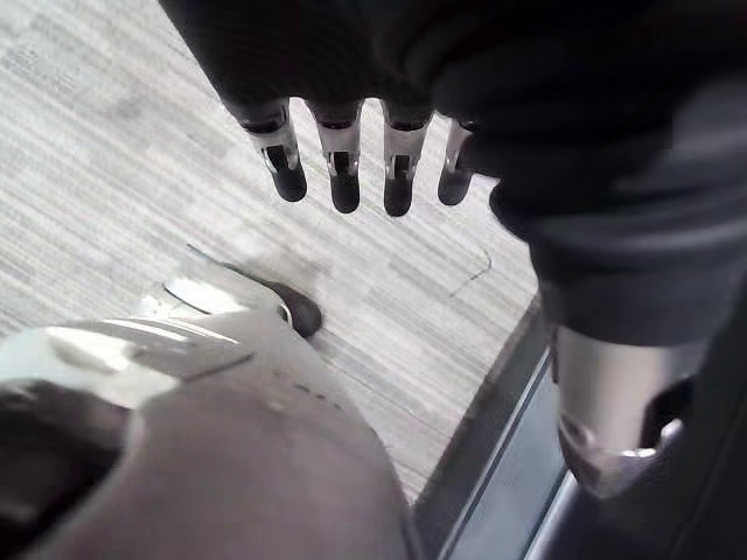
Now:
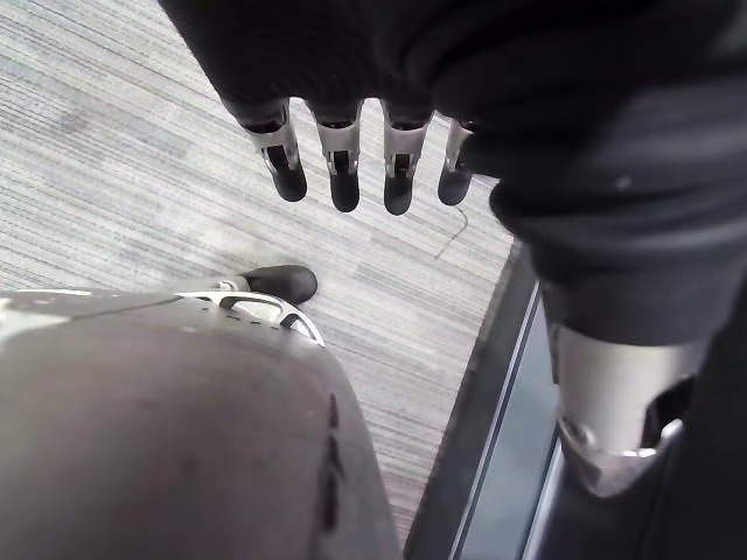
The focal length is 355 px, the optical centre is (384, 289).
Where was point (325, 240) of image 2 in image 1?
[342, 258]
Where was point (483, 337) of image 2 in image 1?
[487, 386]
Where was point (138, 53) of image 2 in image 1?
hidden
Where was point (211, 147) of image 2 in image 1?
[251, 151]
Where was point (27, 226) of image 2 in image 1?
[65, 197]
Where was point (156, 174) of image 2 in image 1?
[194, 168]
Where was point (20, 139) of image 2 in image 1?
[78, 116]
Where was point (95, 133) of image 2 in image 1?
[146, 122]
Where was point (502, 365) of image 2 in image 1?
[500, 421]
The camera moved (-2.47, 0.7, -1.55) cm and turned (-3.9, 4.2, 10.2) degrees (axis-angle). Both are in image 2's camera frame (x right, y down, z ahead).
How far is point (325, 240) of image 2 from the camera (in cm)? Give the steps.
Same point in image 1: (342, 258)
Lens distortion: small
Without the rotation = (342, 258) rotated by (3.9, -4.2, -10.2) degrees = (308, 244)
Shift in x = 308 − 325 = -17 px
Pixels from centre = 308 − 384 = -76 px
Depth = (focal length × move right − pixels from centre × move ahead) / shift = (355 × (-2.47) − (-76) × (-1.55)) / (-17) = (-876.85 − 117.8) / (-17) = -994.65 / (-17) = 58.5 cm
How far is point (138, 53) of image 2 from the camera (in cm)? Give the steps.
Same point in image 1: hidden, so can't triangulate
Depth ≈ 51.9 cm
